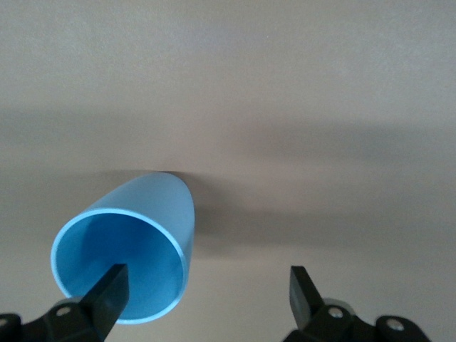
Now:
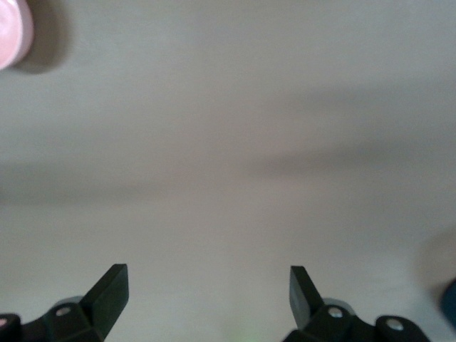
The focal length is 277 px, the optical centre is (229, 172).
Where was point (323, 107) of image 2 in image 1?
[296, 146]
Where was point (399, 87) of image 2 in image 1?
[425, 134]
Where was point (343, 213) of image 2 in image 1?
hidden
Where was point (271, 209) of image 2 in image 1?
[190, 294]
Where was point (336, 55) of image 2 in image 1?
[330, 59]
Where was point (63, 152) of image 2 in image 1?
out of view
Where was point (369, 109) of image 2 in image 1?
[371, 162]
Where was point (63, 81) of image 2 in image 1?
out of view
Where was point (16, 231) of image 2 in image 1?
out of view
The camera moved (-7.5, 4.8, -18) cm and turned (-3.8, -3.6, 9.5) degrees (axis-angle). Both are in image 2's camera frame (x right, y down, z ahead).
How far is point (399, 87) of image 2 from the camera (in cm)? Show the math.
Match in image 1: (425, 134)
Lens distortion: small
With the camera's turn undone = (425, 134) rotated by (3.8, 3.6, -9.5) degrees = (444, 77)
Shift in x = 444 − 399 = 45 px
Pixels from centre = 444 − 229 = 215 px
Depth = (focal length × move right − pixels from centre × move ahead) / shift = (277 × (-7.5) − 215 × (-18)) / 45 = (-2077.5 − (-3870)) / 45 = 1792.5 / 45 = 39.8 cm
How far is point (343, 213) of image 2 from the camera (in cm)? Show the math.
Match in image 1: hidden, so can't triangulate
Depth by eye ≈ 48.3 cm
